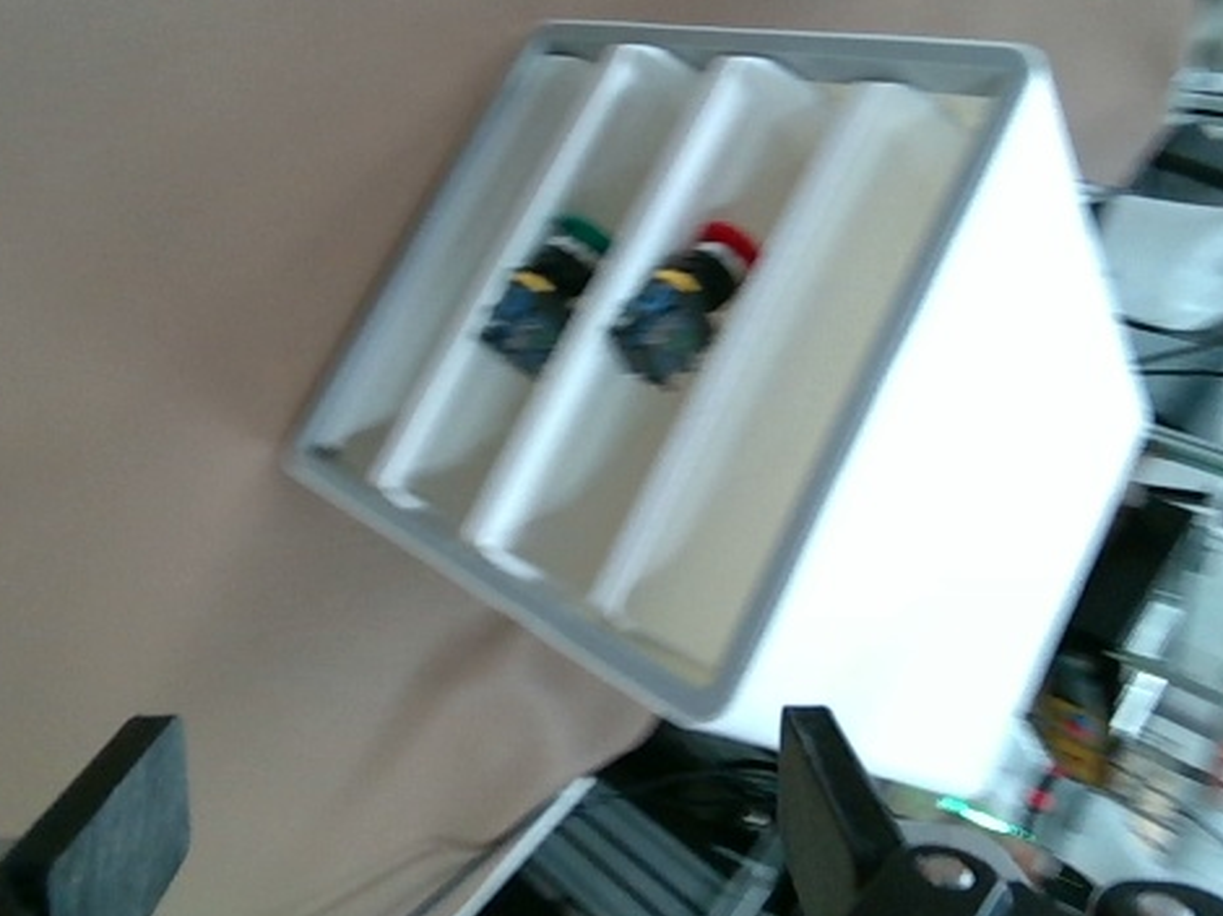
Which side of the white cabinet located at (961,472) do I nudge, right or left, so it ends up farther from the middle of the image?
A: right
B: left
B
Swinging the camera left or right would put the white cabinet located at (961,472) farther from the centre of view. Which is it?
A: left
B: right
A
